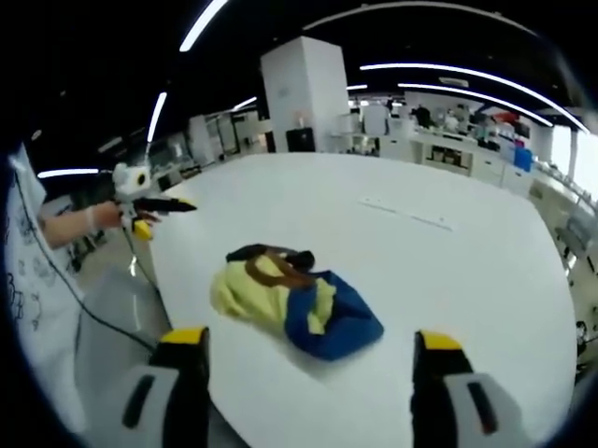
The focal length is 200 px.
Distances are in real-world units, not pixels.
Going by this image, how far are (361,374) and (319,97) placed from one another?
310.1cm

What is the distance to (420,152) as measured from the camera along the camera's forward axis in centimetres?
240.1

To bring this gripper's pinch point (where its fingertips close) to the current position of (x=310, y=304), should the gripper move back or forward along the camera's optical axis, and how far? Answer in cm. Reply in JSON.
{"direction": "forward", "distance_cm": 11.9}

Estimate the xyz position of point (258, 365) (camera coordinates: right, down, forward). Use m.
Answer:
(-0.069, 0.172, 0.225)

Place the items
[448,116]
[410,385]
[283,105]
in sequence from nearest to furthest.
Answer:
[410,385] → [283,105] → [448,116]

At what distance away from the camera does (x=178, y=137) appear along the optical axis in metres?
4.19

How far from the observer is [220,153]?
5.16 meters

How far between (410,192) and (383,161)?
47.6 cm

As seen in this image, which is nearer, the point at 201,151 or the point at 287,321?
the point at 287,321

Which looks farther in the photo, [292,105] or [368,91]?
[368,91]

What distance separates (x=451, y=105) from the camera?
3.46 metres

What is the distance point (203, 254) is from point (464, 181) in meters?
1.06

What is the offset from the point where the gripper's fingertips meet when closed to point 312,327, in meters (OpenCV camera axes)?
(-0.006, 0.060, 0.115)

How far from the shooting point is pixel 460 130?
3539 mm

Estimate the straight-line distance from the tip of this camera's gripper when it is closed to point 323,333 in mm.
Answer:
127

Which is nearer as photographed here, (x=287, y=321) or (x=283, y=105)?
(x=287, y=321)

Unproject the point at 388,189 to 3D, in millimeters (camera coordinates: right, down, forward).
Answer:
(285, -182, 647)

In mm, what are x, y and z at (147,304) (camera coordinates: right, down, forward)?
(-374, 151, 325)

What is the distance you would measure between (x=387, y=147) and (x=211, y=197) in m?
2.10

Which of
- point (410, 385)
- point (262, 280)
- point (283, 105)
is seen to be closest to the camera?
point (410, 385)

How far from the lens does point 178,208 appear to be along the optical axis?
362mm

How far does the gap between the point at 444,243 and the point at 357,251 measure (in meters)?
0.21

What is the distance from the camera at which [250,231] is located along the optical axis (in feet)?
1.71

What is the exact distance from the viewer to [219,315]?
30.1cm

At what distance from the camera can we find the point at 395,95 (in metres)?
4.29

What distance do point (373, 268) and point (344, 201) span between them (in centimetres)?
30.3

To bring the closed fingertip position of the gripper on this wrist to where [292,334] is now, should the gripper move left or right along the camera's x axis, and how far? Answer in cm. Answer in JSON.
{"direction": "left", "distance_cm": 3.0}
